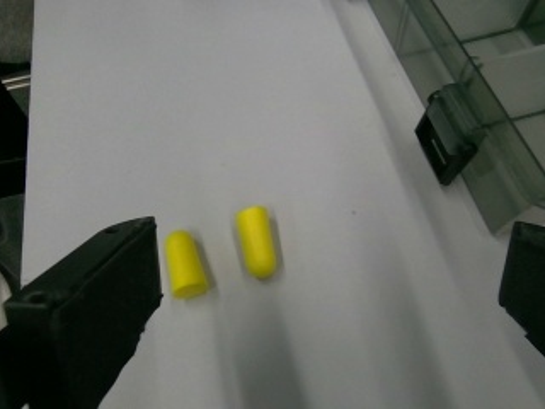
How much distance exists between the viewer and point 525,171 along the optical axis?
0.10 meters

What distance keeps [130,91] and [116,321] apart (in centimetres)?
14.0

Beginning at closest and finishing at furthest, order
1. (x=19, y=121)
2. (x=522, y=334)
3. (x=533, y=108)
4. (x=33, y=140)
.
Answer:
(x=522, y=334) < (x=533, y=108) < (x=33, y=140) < (x=19, y=121)

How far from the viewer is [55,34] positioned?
0.21m

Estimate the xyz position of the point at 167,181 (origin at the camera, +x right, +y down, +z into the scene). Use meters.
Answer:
(-0.044, -0.010, 0.160)

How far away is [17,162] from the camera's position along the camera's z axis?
1.208 ft

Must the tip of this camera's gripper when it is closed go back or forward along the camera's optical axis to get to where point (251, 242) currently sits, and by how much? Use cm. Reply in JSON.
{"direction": "forward", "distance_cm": 2.2}

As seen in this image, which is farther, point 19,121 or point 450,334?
point 19,121

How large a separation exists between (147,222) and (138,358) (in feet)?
0.23

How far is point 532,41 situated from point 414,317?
0.14m

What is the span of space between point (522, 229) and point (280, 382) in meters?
0.09

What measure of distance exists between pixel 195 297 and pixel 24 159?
1.086ft

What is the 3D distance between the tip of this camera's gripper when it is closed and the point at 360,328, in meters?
0.04

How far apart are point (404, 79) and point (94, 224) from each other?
15.0cm

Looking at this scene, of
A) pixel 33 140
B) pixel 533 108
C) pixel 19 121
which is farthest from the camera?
pixel 19 121

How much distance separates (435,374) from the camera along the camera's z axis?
0.12m

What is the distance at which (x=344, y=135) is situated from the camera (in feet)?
0.52

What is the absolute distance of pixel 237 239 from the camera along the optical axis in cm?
14.5

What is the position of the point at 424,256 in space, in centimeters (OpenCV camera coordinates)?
(5.6, 1.9, 13.4)

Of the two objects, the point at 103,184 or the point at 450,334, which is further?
the point at 103,184

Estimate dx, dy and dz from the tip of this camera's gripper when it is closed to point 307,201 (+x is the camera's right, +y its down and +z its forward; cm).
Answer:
(-0.1, -0.8, 3.7)

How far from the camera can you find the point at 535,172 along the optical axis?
10.0 centimetres

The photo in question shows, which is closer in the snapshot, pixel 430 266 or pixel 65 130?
pixel 430 266

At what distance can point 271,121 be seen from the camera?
0.547 feet

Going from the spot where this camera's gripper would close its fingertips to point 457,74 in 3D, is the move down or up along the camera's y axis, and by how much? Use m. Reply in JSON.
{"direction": "up", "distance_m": 0.051}

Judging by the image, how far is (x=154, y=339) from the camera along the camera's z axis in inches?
5.22

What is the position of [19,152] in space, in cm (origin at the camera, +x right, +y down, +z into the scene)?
(-29.7, -6.1, 44.9)
